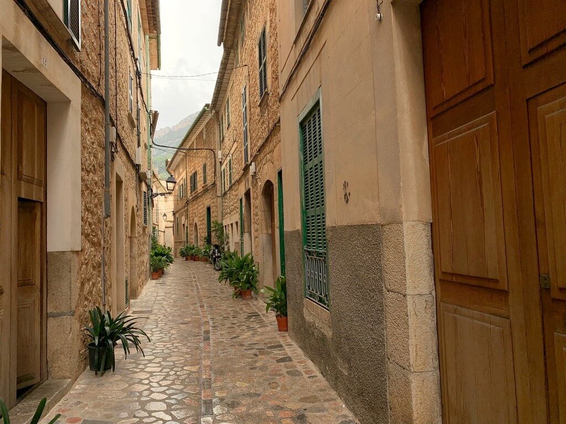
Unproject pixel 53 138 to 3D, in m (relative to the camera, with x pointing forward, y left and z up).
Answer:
(4.20, 2.33, 0.75)

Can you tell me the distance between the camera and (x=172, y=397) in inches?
158

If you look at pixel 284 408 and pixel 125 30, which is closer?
pixel 284 408

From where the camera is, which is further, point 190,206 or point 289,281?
point 190,206

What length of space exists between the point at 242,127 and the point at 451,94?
10164 mm

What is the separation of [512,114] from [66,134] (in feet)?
13.2

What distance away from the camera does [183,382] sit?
440 centimetres

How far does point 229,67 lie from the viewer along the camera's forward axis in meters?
13.9

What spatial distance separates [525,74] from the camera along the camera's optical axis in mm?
1825

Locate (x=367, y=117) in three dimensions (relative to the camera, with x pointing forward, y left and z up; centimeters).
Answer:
(304, -62, 70)

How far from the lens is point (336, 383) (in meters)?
3.85

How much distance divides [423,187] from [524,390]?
1205 millimetres

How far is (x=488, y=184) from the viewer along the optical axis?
6.72 ft

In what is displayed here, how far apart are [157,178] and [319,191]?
19.9 meters

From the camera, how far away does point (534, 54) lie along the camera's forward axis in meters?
1.78

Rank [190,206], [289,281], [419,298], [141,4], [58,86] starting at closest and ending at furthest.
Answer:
[419,298] → [58,86] → [289,281] → [141,4] → [190,206]

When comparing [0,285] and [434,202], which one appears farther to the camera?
[0,285]

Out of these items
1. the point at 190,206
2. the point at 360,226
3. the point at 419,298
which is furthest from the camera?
the point at 190,206

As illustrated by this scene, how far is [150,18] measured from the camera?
14.0 metres

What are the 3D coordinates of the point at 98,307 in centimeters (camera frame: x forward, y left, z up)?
(487, 219, -113)

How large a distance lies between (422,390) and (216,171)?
656 inches

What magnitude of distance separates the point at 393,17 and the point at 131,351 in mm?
5207

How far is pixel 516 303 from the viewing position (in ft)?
6.24
